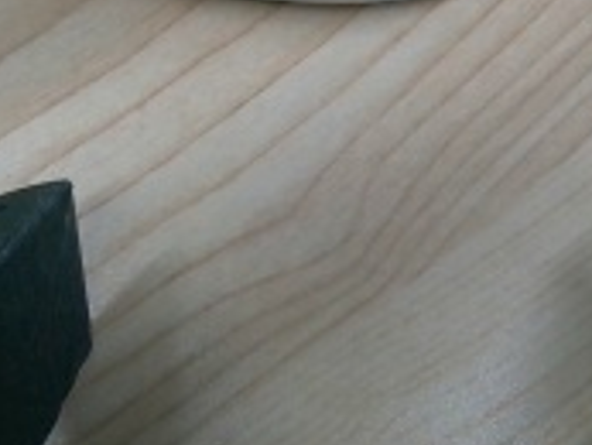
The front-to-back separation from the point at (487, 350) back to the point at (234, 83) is 2.0 centimeters.
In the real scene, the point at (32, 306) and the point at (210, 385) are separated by 2.9 centimeters, point to point.
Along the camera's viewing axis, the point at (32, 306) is 8.0 centimeters out.
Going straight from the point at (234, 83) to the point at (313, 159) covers 1.9 centimeters.
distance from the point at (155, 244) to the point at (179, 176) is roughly 1.2 centimeters
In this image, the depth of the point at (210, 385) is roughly 10.0 centimeters.
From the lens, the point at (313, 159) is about 11.5 centimeters away.
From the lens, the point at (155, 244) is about 10.9 centimeters away.
